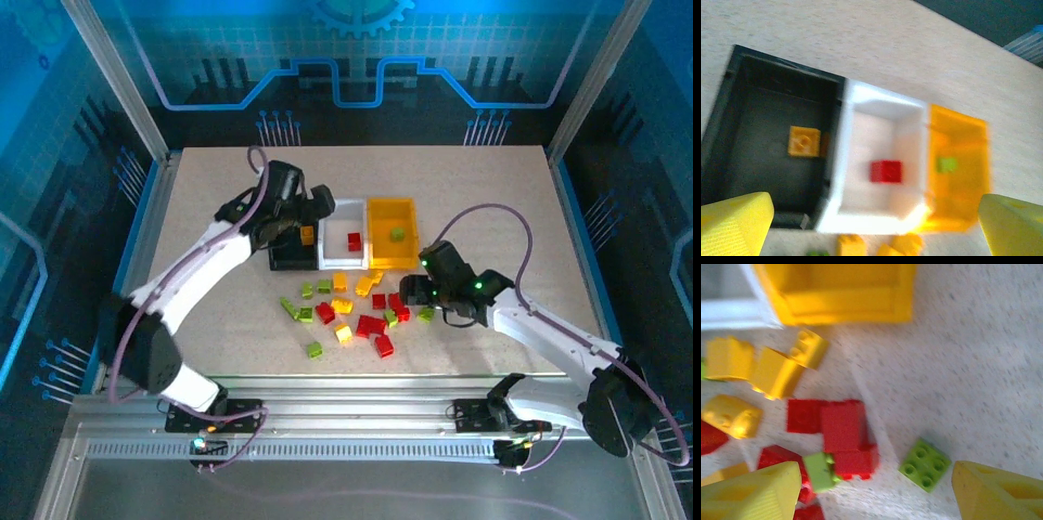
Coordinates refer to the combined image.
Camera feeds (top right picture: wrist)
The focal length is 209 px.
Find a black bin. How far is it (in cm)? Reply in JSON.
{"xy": [733, 107], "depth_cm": 21.4}
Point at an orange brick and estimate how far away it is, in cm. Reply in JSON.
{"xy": [804, 141], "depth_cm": 24.8}
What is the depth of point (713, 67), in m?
0.26
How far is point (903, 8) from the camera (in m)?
0.42
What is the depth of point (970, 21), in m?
0.47
